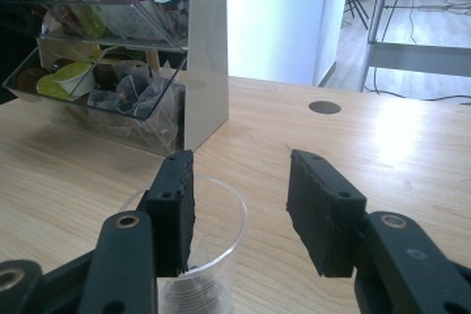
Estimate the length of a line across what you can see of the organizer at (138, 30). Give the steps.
Real size ≈ 30.3 cm
Opposite edges: (8, 77), (226, 77)
Apparent size = 226 - 8 = 218 px
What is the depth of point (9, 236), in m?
0.267
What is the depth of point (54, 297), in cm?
6.0
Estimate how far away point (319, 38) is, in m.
1.677
